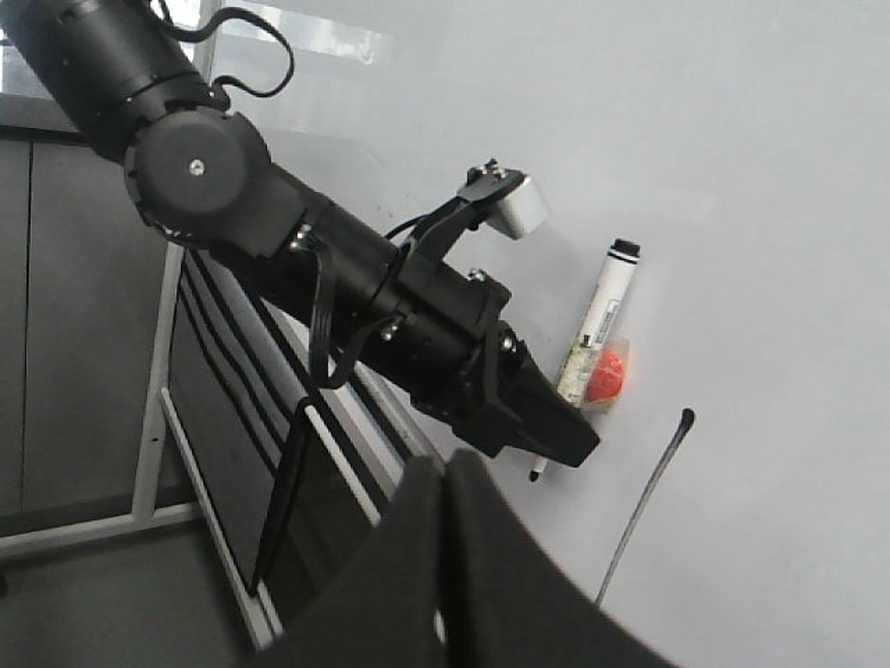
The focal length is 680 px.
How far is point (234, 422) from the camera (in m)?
0.81
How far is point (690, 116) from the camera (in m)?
0.31
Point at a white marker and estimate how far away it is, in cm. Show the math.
Position in the image: (622, 258)
Edges: (566, 399), (629, 243)
Span in the image = sqrt((629 - 566)^2 + (399 - 243)^2) = 168 px
Real span: about 8.5 cm
Depth = focal length * real span / span in the image = 680 * 8.5 / 168 = 34.4 cm
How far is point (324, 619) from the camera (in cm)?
6.8
